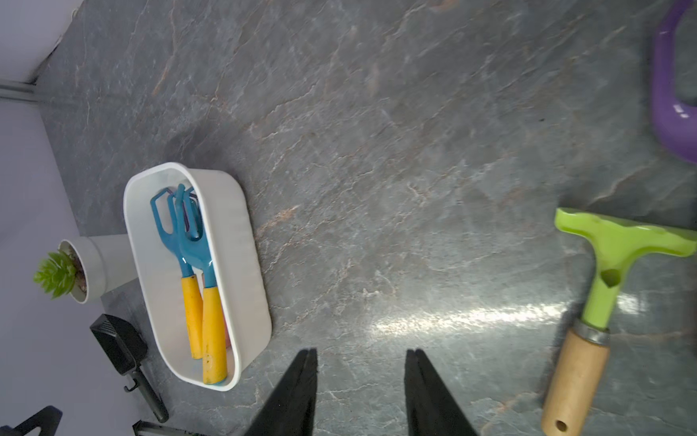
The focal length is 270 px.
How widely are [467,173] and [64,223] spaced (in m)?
0.79

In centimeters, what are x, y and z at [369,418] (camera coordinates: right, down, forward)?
(2.4, 20.9, 30.1)

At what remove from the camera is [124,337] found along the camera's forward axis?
0.50 m

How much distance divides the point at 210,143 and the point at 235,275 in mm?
163

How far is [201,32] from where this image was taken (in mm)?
320

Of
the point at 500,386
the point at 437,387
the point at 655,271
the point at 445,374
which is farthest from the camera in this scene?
the point at 445,374

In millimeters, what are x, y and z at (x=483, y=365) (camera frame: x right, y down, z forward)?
(119, 121, 233)

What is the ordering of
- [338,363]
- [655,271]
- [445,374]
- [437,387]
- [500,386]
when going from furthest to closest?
1. [338,363]
2. [445,374]
3. [500,386]
4. [655,271]
5. [437,387]

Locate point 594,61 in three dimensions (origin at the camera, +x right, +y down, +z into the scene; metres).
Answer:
(0.160, -0.095, 0.167)

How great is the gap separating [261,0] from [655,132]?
0.34 m

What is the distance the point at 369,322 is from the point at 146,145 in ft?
1.32

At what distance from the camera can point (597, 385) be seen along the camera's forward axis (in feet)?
0.60

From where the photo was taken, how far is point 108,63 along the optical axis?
0.42m

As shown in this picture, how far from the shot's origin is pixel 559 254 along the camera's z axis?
0.636 ft

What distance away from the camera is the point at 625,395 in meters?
0.19

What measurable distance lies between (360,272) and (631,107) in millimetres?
233

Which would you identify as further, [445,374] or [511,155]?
[445,374]

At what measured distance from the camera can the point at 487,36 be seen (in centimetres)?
19.2

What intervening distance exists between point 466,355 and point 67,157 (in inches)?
29.31

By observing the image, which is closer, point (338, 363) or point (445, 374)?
point (445, 374)

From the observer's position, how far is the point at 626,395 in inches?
7.45

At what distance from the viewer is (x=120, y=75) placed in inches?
16.10
